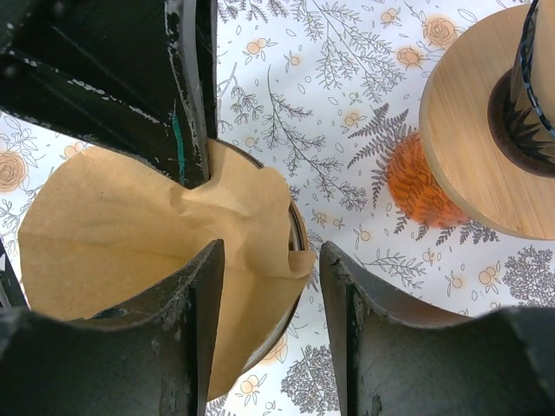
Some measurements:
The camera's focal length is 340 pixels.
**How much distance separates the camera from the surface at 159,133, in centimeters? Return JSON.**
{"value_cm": 12.1}

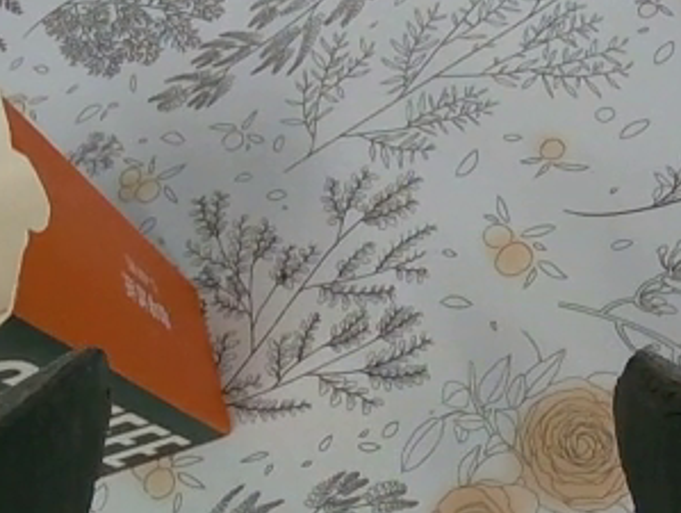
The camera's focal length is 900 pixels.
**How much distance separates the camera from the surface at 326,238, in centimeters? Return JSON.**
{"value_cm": 31.4}

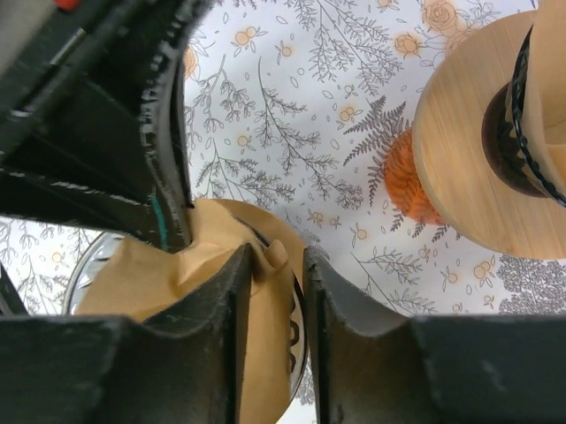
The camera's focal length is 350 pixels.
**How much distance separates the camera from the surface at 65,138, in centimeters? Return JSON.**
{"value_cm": 9.7}

